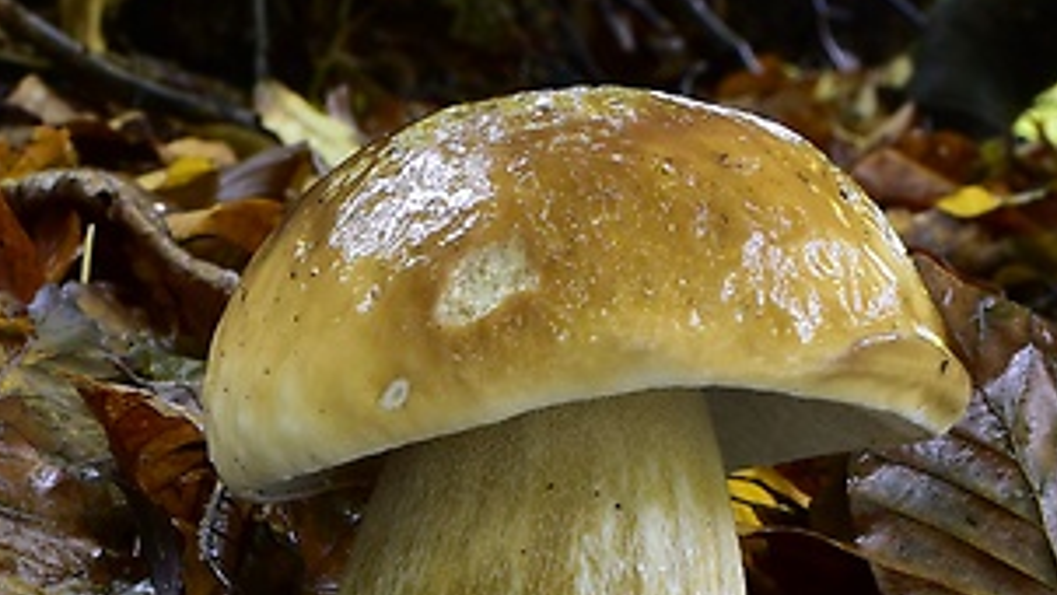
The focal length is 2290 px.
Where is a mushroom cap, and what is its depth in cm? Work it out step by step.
Position in the image: (575, 292)
Edges: (225, 313), (911, 271)
Apparent span = √((911 − 225)² + (313 − 271)²) = 687 px
Physical span ≈ 7.8 cm
Distance = focal length × physical span ÷ apparent span = 2290 × 7.8 ÷ 687 = 26.0 cm
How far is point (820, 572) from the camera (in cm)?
36.0
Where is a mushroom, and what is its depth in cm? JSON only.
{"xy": [547, 481], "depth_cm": 28.5}
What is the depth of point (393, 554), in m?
0.292
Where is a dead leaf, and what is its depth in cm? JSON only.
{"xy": [1027, 547], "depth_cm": 34.4}
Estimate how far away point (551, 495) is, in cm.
28.5
